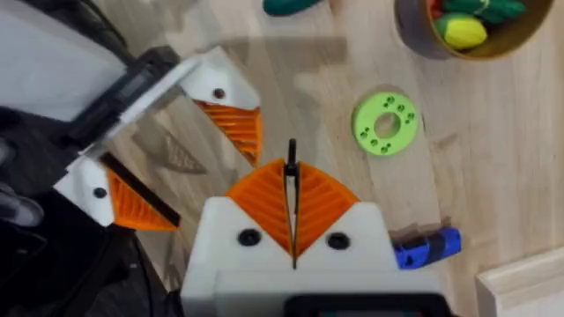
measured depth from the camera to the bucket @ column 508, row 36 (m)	0.355
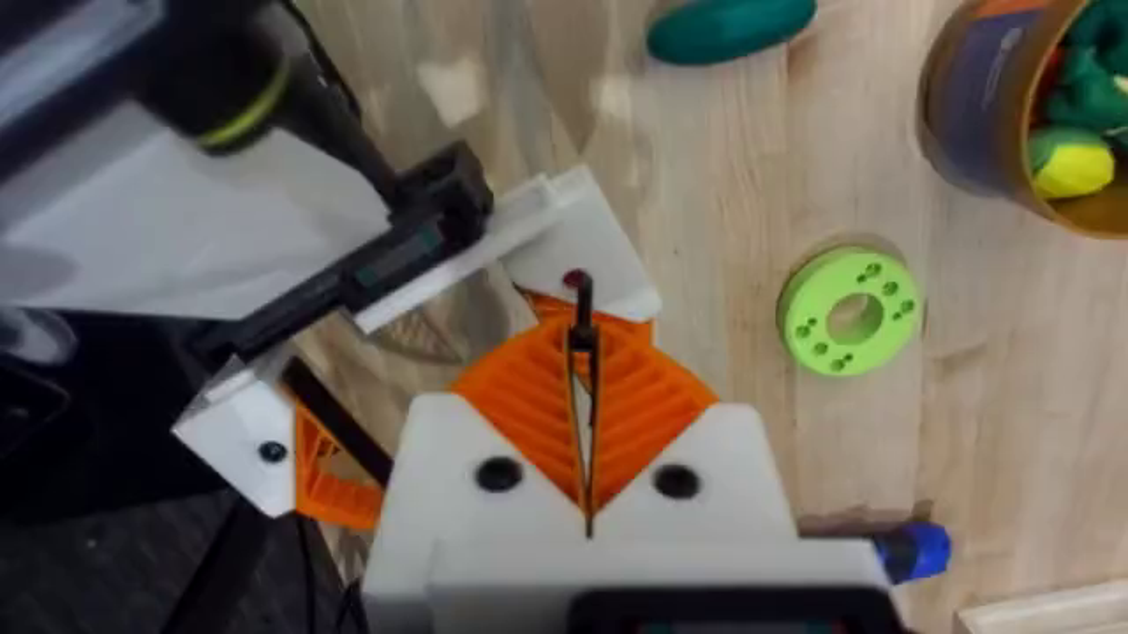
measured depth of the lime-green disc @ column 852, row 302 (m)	0.428
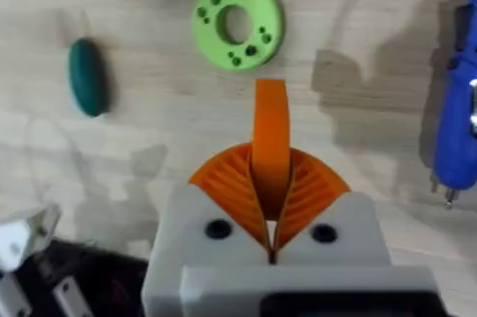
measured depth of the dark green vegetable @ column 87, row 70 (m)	0.405
